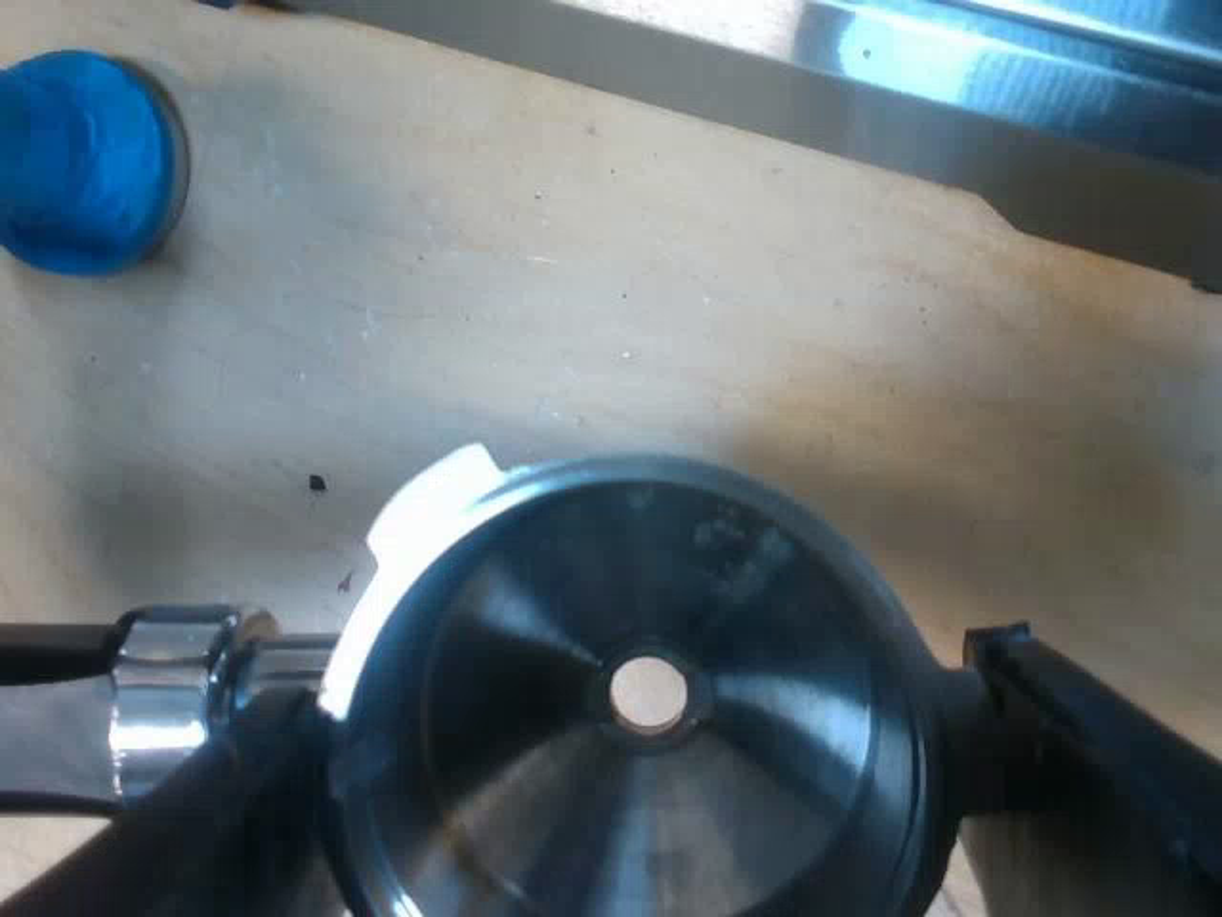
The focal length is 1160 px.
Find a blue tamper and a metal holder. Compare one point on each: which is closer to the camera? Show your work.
Blue tamper: pixel (77, 163), depth ≈ 25.3 cm
Metal holder: pixel (764, 574), depth ≈ 12.7 cm
Comparison: 12.7 < 25.3
Closer: metal holder
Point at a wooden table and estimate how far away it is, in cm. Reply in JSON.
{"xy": [573, 287], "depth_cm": 25.5}
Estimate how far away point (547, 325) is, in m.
0.256
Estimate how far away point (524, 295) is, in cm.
25.7
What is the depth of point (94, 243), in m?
0.265
